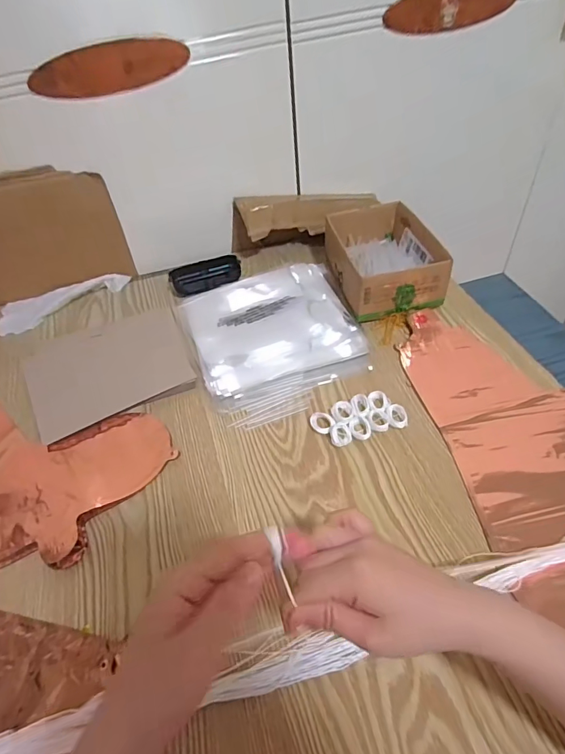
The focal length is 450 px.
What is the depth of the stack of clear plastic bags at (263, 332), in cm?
60.8
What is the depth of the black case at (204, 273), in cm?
69.6
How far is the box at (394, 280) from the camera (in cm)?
63.9
